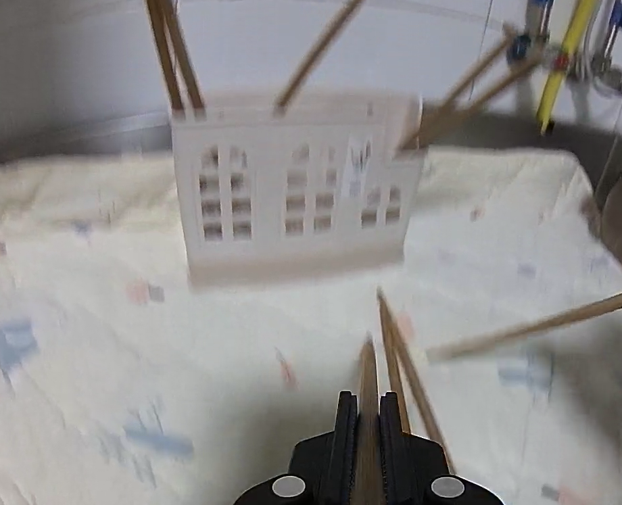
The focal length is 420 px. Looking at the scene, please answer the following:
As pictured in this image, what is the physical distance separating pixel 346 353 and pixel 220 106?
0.672 ft

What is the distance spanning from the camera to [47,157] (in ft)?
1.042

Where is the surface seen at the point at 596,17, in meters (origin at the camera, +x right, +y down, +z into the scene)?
(0.353, -0.327, 0.386)

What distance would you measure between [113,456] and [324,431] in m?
0.131

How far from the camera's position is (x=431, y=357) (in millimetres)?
279

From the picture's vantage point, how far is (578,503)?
177 mm

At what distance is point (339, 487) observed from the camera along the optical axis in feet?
0.251

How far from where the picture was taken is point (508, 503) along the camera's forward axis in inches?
7.27

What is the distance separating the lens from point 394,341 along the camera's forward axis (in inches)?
11.40

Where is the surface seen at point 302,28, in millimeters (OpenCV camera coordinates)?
(-15, -216, 360)

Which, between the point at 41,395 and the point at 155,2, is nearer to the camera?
the point at 155,2

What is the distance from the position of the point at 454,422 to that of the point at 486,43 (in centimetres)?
41.3

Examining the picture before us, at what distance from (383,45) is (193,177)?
24.9 centimetres

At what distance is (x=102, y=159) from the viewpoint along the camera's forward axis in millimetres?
333

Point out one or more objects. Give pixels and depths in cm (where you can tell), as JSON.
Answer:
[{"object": "cloth", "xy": [163, 377], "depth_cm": 25.5}, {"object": "white holder", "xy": [298, 201], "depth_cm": 30.3}, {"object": "stick", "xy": [535, 326]}]

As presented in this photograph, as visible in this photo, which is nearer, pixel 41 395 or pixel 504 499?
pixel 504 499

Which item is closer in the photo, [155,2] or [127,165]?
[155,2]

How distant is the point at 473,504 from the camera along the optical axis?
6.3 cm
